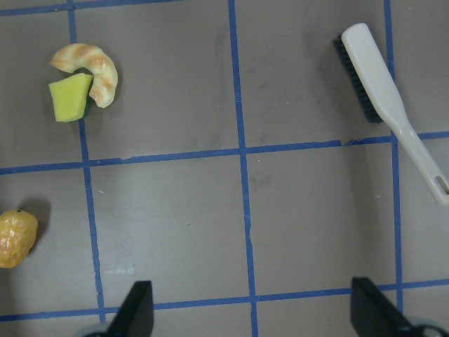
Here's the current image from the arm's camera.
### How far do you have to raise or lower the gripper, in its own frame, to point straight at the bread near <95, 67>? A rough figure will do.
18 cm up

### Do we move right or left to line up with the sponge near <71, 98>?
left

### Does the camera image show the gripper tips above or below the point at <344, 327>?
above

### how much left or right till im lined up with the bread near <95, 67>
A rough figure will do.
20 cm to the left

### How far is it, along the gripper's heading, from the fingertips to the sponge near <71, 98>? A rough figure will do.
approx. 33 cm

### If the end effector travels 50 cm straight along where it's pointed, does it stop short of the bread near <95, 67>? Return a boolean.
false

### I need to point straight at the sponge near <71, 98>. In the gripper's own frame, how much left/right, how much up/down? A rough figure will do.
24 cm to the left, 13 cm up

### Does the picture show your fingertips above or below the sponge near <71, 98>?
below

